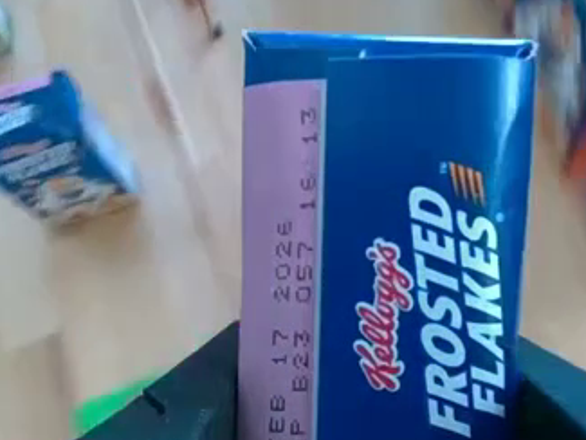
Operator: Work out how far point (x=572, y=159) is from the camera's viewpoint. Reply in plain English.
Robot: Somewhere near 274 millimetres.
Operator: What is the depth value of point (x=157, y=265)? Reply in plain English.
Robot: 449 millimetres.
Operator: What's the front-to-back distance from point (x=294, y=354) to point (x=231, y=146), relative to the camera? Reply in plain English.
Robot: Point (x=231, y=146) is 402 millimetres farther back.
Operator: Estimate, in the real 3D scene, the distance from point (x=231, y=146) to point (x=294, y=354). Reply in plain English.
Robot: Just about 412 millimetres.
